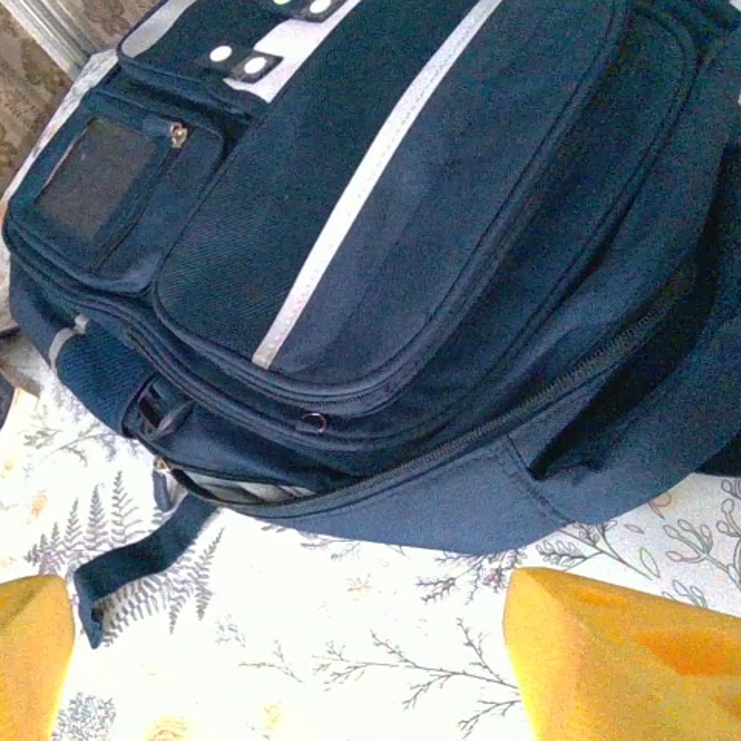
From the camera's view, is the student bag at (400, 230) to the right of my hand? Yes.
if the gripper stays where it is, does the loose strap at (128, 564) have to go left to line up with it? No.
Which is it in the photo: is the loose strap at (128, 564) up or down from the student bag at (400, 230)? down
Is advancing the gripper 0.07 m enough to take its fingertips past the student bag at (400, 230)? No.
